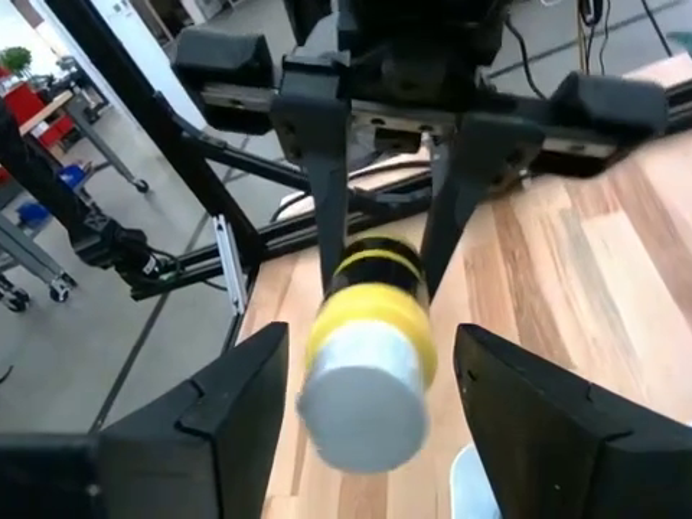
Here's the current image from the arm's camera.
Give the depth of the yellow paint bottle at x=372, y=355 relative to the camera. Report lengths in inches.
about 3.6 in
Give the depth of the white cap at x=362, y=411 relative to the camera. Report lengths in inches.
about 3.6 in
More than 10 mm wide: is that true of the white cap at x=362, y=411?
yes
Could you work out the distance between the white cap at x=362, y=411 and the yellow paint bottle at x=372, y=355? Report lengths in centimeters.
about 1.1 cm
